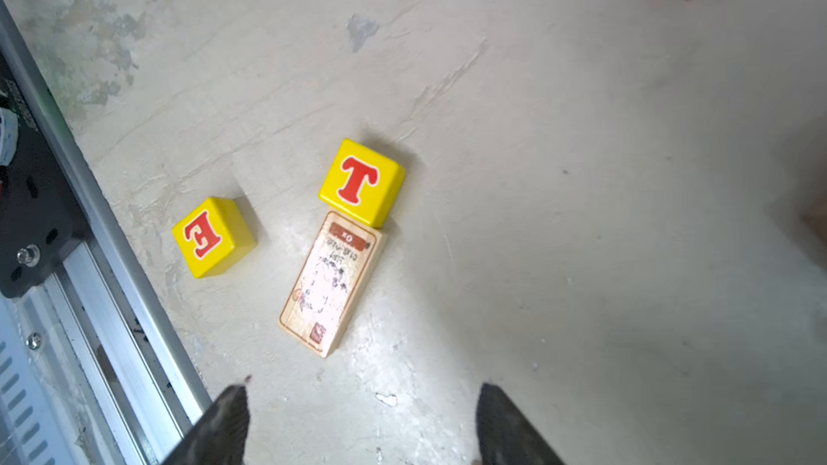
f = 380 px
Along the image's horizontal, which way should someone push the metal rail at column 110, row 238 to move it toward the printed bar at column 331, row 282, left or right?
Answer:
right
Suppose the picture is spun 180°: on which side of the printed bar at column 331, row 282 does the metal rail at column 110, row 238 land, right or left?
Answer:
right
